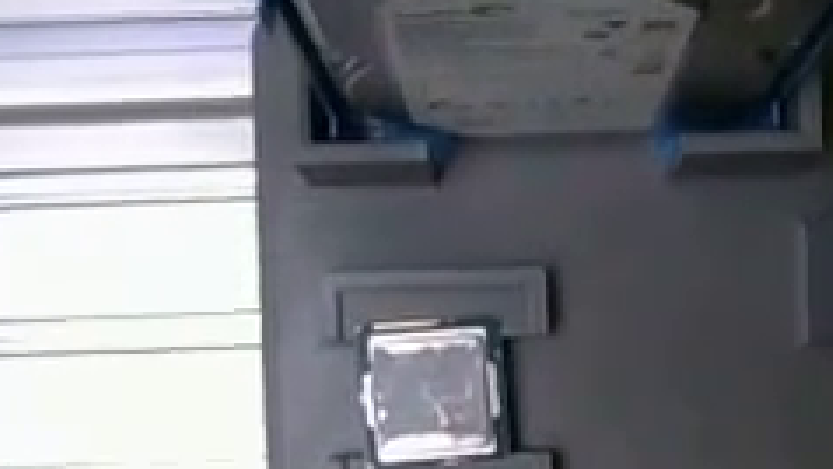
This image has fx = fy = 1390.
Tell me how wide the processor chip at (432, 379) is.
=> 0.035m
